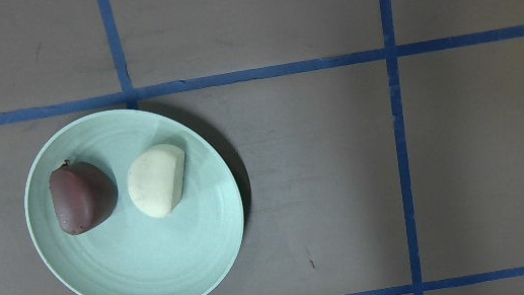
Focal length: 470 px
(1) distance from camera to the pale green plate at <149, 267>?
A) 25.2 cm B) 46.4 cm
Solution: B
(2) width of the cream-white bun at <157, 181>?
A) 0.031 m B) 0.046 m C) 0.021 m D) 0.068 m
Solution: B
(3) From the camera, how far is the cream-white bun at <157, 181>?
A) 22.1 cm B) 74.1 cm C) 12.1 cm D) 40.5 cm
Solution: D
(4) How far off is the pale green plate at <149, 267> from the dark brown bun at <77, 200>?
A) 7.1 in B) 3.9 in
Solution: B
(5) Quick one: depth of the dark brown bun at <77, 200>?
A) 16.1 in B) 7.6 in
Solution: A
